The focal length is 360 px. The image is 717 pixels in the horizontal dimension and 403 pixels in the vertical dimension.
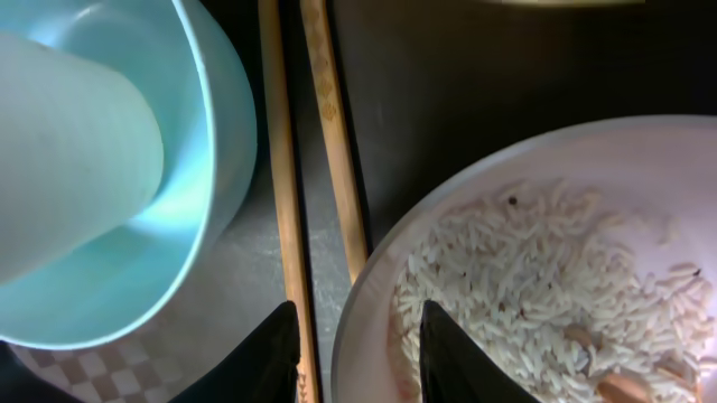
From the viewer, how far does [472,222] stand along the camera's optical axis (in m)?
0.106

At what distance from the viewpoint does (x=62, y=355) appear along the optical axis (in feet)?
0.541

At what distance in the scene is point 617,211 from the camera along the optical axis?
101mm

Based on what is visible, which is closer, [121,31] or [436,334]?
[436,334]

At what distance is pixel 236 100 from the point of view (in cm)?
9.9

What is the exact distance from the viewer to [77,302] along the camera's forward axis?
109mm

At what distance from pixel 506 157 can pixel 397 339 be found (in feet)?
0.211

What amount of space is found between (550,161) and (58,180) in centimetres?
12.3

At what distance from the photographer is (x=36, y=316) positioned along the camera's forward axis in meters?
0.103

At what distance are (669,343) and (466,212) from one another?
2.73 inches

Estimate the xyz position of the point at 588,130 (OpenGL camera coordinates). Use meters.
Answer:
(0.057, 0.017, -0.088)

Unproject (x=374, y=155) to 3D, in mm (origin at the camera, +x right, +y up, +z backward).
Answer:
(6, 15, -120)

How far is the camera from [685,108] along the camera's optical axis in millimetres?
100

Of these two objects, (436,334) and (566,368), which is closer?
(436,334)

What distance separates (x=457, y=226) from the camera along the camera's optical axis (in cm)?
10.6

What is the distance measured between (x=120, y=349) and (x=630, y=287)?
0.639ft

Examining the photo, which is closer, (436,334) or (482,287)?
(436,334)

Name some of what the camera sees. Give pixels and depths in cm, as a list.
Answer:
- white cup [67,168]: 8.8 cm
